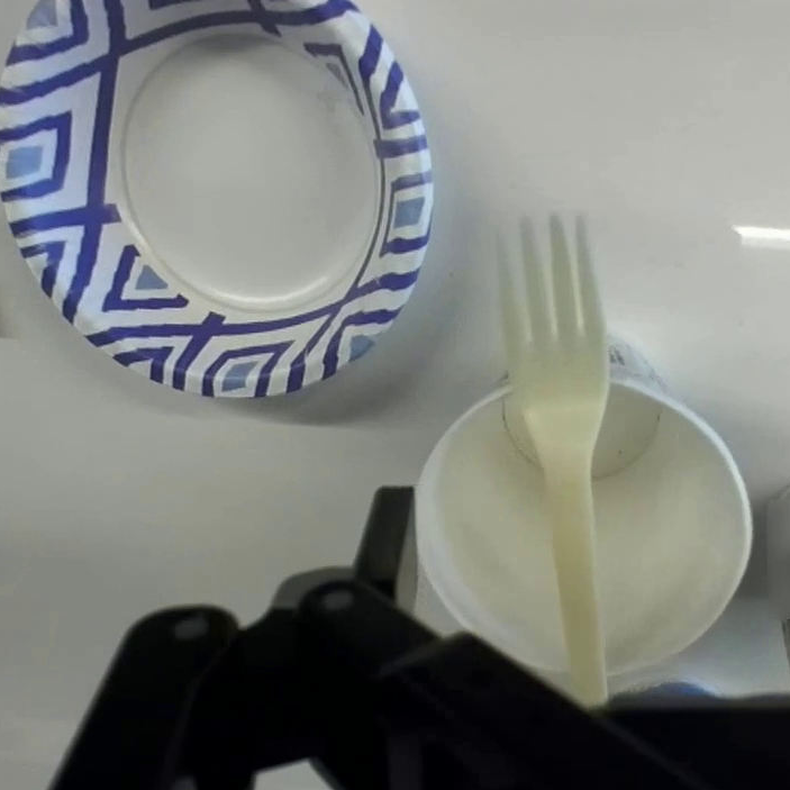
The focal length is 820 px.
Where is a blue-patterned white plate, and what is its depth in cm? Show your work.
Location: (214, 155)
Edges: (2, 198), (432, 198)
Size in the image = 432 - 2 = 430 px
True size ≈ 15.0 cm
Depth = focal length · true size / size in the image = 820 · 15.0 / 430 = 28.6 cm
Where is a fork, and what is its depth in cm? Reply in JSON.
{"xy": [563, 327], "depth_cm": 18.7}
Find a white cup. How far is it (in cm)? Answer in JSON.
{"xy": [673, 507], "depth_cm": 26.9}
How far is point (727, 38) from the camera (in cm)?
27.7
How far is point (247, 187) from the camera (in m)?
0.307
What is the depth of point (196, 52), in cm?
29.3
